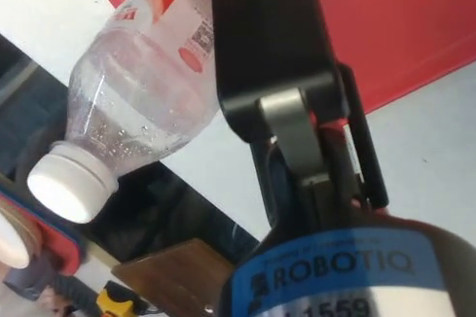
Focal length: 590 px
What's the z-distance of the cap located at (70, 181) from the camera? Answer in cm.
It's about 23.6 centimetres away.
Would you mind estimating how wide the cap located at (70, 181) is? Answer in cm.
Something like 3.2 centimetres.
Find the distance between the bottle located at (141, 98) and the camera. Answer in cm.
It's 25.5 centimetres away.
